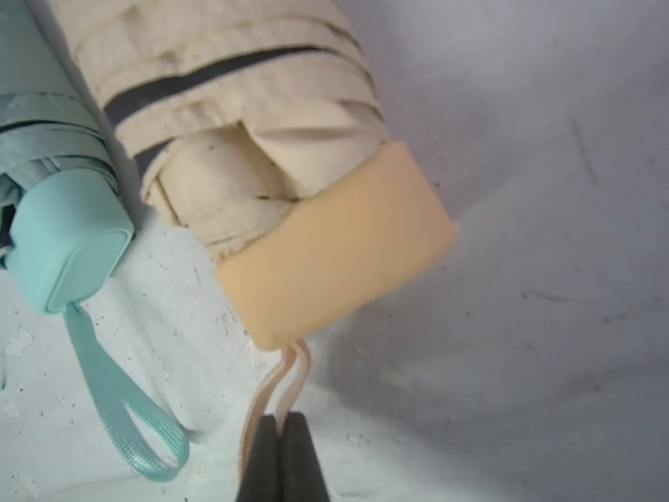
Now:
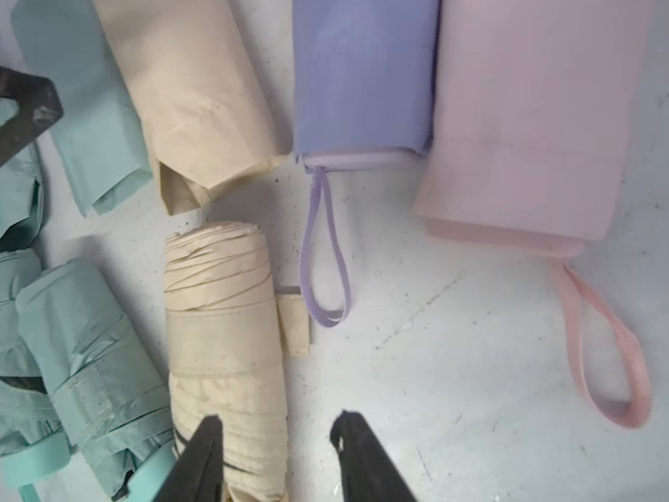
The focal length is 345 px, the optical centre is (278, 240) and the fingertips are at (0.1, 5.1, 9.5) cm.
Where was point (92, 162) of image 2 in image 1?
out of view
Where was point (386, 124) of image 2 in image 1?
out of view
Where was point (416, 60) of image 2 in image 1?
out of view
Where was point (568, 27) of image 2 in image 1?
out of view
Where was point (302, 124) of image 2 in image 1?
out of view
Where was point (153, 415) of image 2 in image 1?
[53, 129]
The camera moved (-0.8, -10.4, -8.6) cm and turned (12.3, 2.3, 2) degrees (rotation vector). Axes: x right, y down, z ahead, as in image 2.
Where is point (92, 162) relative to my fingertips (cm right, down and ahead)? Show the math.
Match in image 1: out of view, so can't triangulate
Depth by eye ~ 22.8 cm
Right of the camera ~ -12.4 cm
Down from the camera ~ -4.8 cm
From the fingertips = (right, down, depth) - fingertips = (-12.4, -4.8, 22.8) - (0.1, 5.1, 9.5) = (-12.5, -9.9, 13.3) cm
If I closed now, would that point be between the fingertips? no
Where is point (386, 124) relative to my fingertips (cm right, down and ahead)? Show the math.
Match in image 1: out of view, so can't triangulate
Depth by eye ~ 13.5 cm
Right of the camera ~ 4.2 cm
Down from the camera ~ -4.2 cm
From the fingertips = (right, down, depth) - fingertips = (4.2, -4.2, 13.5) - (0.1, 5.1, 9.5) = (4.1, -9.3, 4.0) cm
If I closed now, would that point be between the fingertips? no
